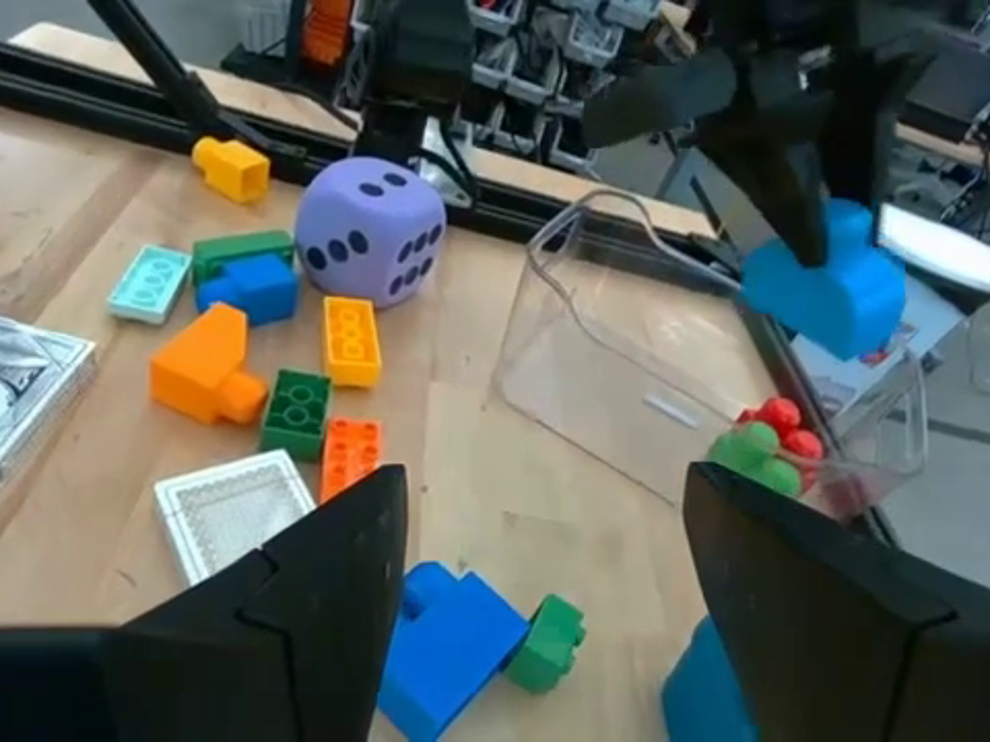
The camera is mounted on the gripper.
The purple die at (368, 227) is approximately 9.9 cm in width.
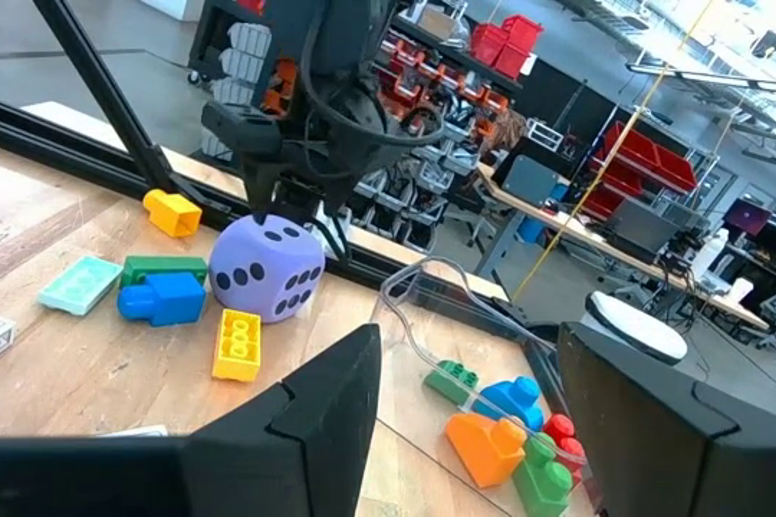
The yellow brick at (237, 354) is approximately 3.3 cm in width.
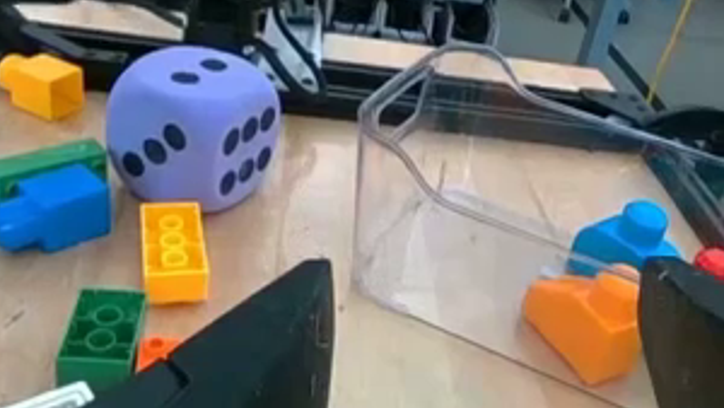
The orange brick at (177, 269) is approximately 3.3 cm in width.
